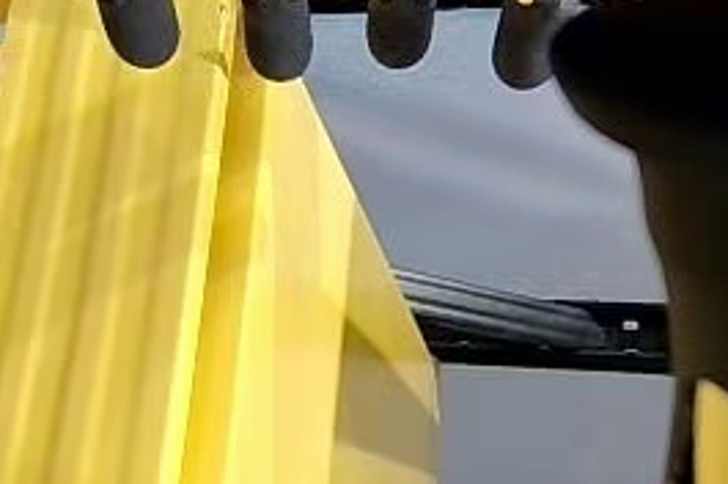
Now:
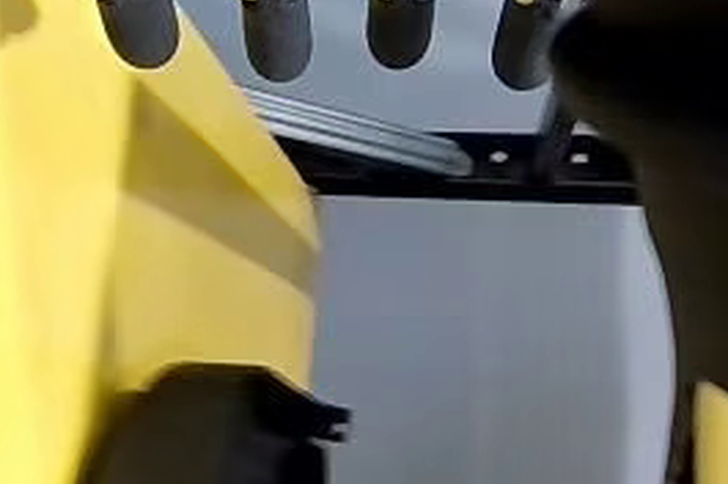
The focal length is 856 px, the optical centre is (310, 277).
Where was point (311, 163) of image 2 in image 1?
[440, 334]
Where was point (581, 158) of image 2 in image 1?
hidden
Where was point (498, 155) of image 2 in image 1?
[629, 324]
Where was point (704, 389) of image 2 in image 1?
on the gripper
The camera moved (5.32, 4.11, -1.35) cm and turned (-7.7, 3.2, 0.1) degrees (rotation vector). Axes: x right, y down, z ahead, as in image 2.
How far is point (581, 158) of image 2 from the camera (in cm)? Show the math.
Same point in image 1: hidden, so can't triangulate
Depth ≈ 61.3 cm
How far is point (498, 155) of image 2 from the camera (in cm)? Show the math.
Same point in image 1: (629, 324)
Lens distortion: small
Without the rotation = (629, 324) rotated by (7.7, -3.2, -0.1) degrees = (576, 208)
Shift in x = 576 − 498 = 78 px
Pixels from centre = 576 − 310 = 266 px
Depth = (focal length × move right − pixels from centre × move ahead) / shift = (856 × 5.32 − 266 × (-1.35)) / 78 = (4553.92 − (-359.1)) / 78 = 4913.02 / 78 = 63.0 cm
